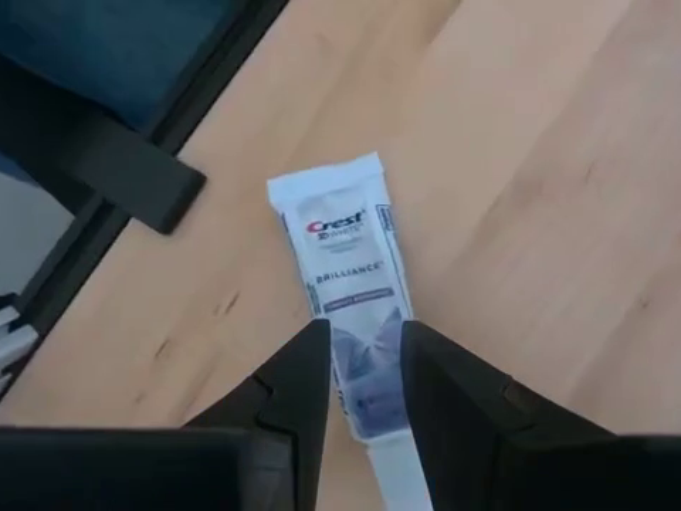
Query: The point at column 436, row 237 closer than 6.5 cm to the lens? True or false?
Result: False.
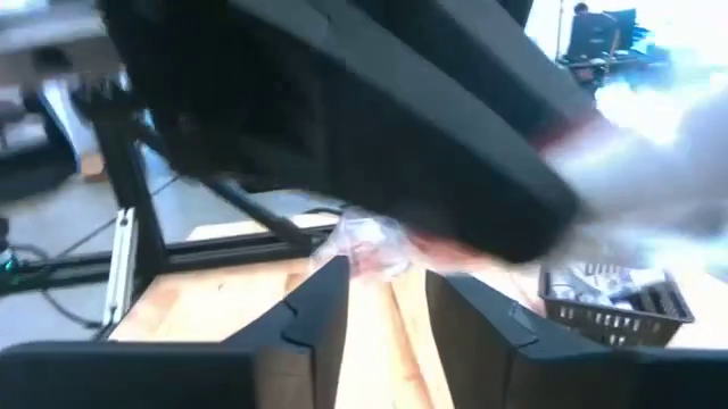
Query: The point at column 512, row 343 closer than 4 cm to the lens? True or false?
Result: False.
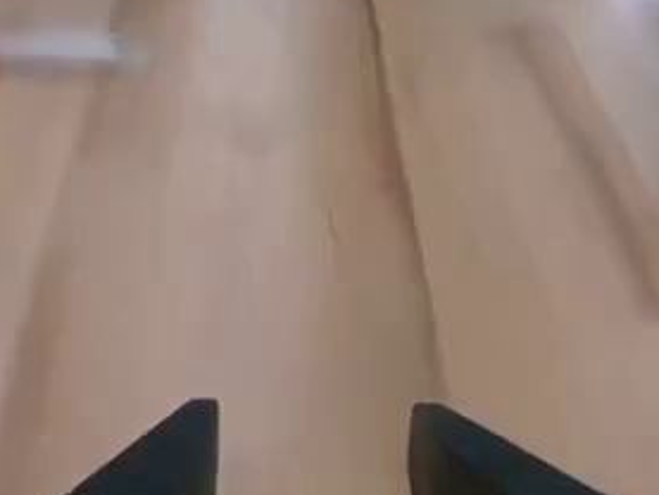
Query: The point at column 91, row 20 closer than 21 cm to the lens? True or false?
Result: False.
